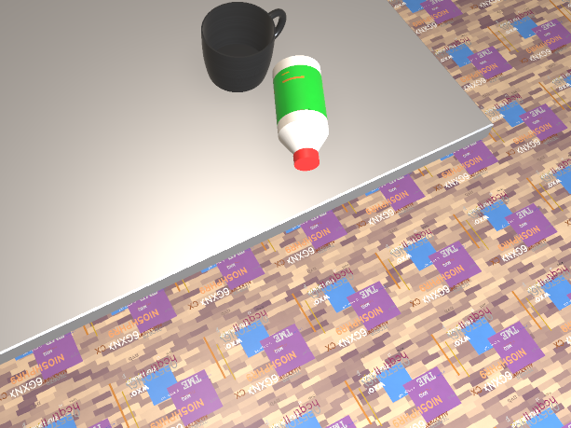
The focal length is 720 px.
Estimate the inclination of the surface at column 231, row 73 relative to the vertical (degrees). 3°.
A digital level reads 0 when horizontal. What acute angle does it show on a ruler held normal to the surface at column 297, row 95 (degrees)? 77°.
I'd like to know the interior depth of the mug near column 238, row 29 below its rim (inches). 2.7 in.
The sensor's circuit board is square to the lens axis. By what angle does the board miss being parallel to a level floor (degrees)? 29°.
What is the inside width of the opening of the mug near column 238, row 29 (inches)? 3.5 in.
